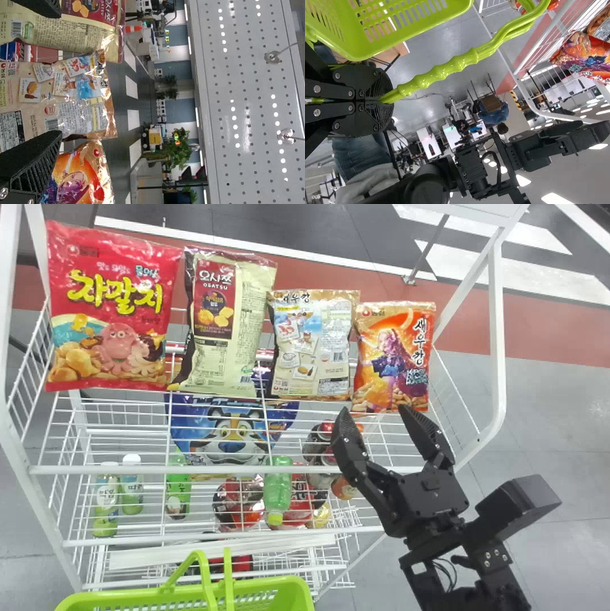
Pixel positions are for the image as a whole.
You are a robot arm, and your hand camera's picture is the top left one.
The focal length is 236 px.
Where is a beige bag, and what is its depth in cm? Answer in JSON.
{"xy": [50, 101], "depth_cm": 37.9}
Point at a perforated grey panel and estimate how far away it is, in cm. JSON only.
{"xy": [246, 75], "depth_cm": 43.0}
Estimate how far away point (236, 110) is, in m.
0.422
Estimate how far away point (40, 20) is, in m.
0.395
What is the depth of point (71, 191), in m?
0.377
